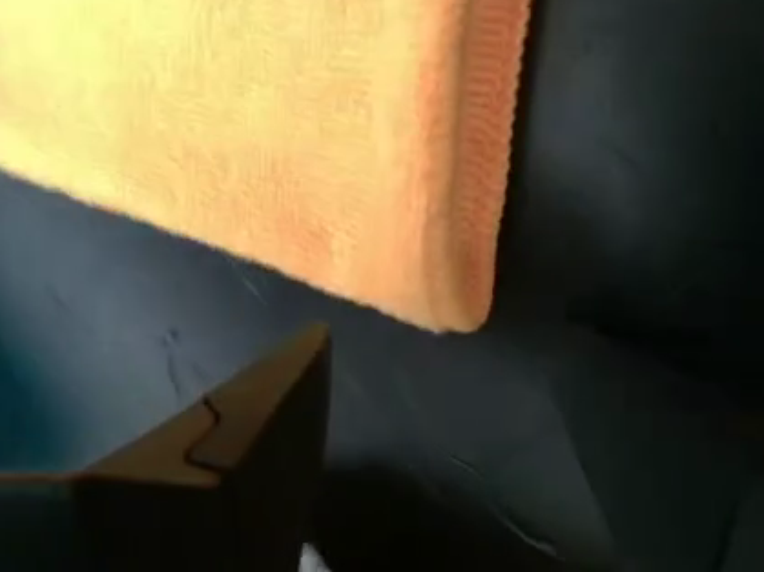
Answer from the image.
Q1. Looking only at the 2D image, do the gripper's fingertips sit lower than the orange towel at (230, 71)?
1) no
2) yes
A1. 2) yes

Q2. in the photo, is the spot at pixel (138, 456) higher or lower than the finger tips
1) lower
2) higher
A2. 1) lower

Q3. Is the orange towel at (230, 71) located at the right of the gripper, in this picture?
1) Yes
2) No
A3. 2) No

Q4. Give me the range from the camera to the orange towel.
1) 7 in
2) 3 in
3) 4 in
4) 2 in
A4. 3) 4 in

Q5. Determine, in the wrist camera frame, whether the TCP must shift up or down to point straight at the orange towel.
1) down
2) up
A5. 2) up

